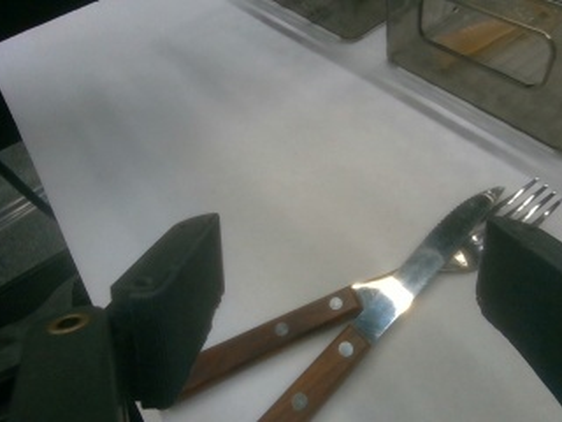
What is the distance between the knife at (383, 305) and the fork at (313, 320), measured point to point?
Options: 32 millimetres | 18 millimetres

32 millimetres

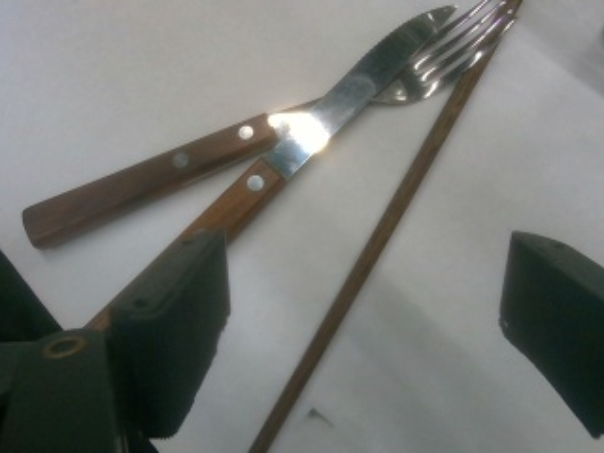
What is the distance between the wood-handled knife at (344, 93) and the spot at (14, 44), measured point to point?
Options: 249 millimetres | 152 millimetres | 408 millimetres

152 millimetres

